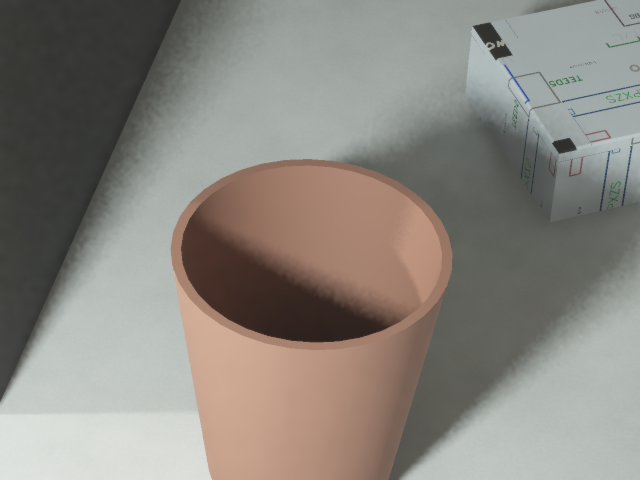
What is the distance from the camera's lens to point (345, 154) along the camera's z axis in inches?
37.32

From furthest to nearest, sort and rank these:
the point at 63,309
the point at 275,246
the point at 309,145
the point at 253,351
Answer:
1. the point at 309,145
2. the point at 63,309
3. the point at 275,246
4. the point at 253,351

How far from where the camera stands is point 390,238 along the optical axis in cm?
81.0

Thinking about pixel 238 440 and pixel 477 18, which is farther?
pixel 477 18

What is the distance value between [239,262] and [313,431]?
0.066 metres

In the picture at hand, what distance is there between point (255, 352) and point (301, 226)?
74 mm

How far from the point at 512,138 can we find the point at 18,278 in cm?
19.3

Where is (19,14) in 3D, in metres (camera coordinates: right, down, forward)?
(-0.087, -0.066, 0.788)

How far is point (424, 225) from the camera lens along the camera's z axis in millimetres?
795

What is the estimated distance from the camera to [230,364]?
0.766m

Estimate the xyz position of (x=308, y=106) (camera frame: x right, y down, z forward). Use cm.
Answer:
(-0.4, -4.8, 96.6)

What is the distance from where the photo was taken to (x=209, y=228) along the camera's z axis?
0.800 metres

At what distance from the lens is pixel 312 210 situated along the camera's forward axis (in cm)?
81.6

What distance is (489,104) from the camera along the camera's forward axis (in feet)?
3.131

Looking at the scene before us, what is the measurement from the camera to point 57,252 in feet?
2.920

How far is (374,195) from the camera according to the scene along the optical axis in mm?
807

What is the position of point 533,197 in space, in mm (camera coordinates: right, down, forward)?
(74, -15, 934)

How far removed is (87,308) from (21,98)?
3.98 inches

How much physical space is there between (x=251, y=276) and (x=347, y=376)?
74mm

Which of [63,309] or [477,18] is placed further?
[477,18]

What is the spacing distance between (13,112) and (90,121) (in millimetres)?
101

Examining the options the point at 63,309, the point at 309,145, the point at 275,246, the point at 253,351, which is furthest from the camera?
the point at 309,145
